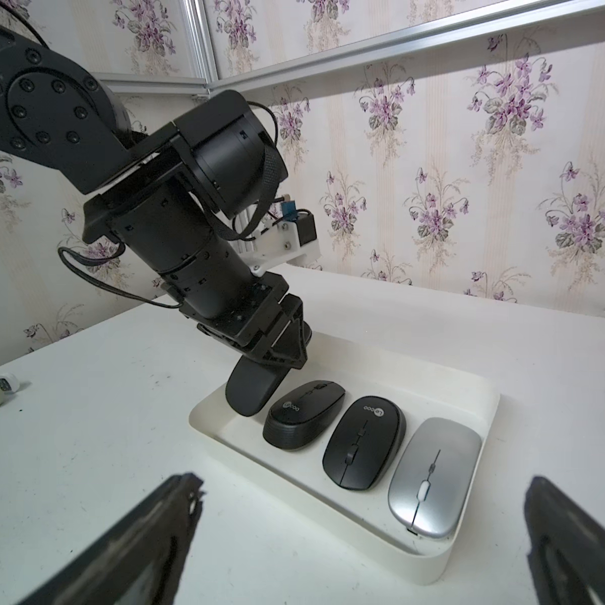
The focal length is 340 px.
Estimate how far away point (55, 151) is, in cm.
20.1
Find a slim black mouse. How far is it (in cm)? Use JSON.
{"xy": [368, 433], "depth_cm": 31.6}
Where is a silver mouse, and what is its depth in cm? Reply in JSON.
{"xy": [435, 467], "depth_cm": 28.3}
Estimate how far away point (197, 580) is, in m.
0.244
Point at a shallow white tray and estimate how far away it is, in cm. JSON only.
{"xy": [429, 389], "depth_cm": 38.3}
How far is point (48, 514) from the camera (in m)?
0.302
